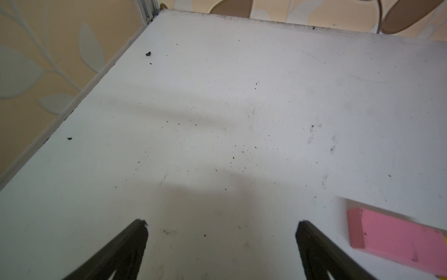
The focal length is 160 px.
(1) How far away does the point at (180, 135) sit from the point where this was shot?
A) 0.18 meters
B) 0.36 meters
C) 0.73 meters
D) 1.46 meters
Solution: A
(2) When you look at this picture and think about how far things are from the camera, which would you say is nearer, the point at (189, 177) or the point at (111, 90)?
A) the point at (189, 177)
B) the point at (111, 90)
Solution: A
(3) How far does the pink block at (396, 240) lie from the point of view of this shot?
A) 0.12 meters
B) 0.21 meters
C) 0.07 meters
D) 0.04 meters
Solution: A
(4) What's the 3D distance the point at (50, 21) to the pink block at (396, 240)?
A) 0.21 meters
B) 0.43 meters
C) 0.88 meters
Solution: B
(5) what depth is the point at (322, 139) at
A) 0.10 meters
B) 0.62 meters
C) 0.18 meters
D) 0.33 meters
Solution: C
